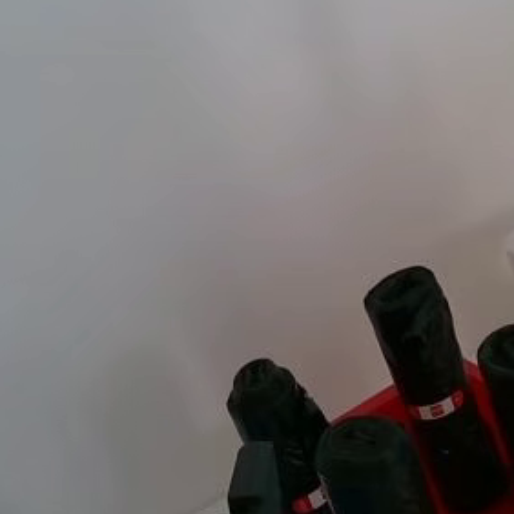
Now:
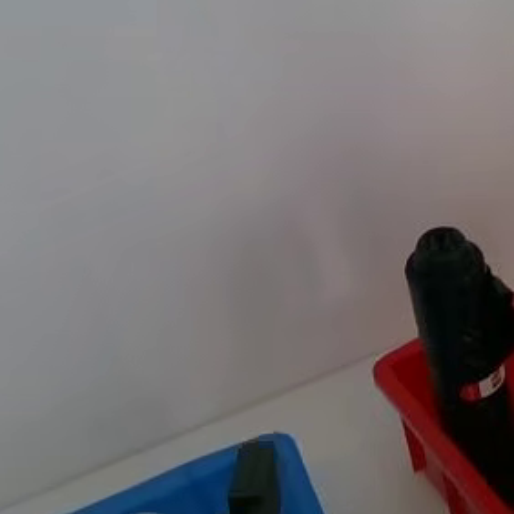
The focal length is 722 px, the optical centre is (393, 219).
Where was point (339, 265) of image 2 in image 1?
[211, 396]
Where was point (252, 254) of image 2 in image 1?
[123, 398]
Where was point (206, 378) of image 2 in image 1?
out of view
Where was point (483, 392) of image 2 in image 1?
[314, 504]
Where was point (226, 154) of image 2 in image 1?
[86, 309]
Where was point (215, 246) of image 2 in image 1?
[86, 396]
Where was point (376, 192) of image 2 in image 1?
[236, 324]
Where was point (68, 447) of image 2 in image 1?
out of view
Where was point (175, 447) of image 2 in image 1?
out of view
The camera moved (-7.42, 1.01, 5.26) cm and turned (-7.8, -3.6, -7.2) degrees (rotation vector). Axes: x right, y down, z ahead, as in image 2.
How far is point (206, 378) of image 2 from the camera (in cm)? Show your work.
Match in image 1: out of view, so can't triangulate
Depth by eye ≈ 48.4 cm
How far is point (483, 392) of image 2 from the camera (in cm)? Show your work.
Match in image 1: (314, 504)
Lens distortion: small
Without the rotation = (314, 504) rotated by (7.8, 3.6, 7.2) degrees = (335, 386)
Parallax in x = 335 - 483 = -148 px
Pixels from centre = 335 - 393 = -58 px
Depth = (focal length * move right - pixels from centre * move ahead) / parallax = (722 * (-7.42) - (-58) * 5.26) / (-148) = (-5357.24 - (-305.08)) / (-148) = -5052.16 / (-148) = 34.1 cm
